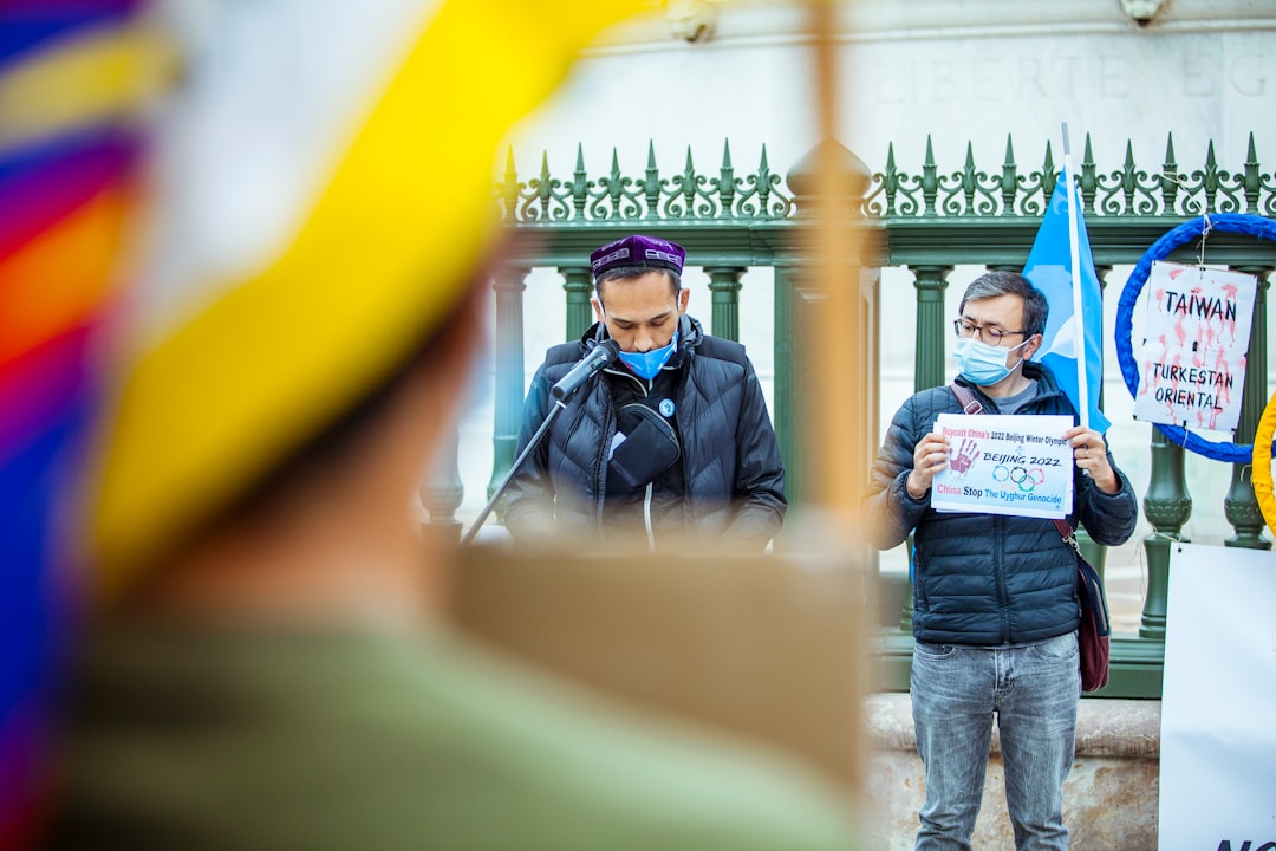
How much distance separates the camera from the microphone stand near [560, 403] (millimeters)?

4001 millimeters

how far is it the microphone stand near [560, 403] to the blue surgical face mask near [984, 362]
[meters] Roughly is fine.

0.86 meters

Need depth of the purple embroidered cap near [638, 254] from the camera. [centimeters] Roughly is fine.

412 centimeters

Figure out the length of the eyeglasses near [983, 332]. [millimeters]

143 millimeters

